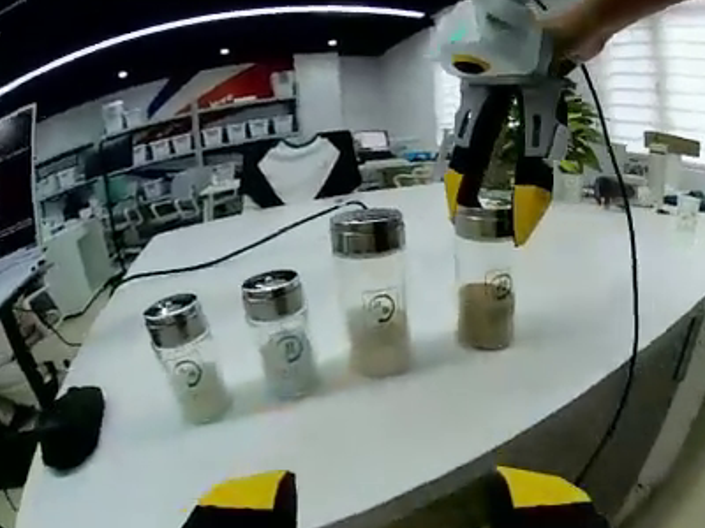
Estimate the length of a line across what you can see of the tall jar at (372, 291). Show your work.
True span ≈ 4.8 cm
Opposite edges: (339, 294), (405, 290)
Apparent span = √((405 − 339)² + (294 − 290)²) = 66 px
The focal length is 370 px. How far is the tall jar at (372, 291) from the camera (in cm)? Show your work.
Distance = focal length × true span ÷ apparent span = 370 × 4.8 ÷ 66 = 26.9 cm
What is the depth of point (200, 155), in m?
4.16
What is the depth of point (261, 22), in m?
3.43
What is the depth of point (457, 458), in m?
0.21
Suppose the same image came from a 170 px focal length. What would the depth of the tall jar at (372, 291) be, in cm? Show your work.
Distance = focal length × true span ÷ apparent span = 170 × 4.8 ÷ 66 = 12.4 cm
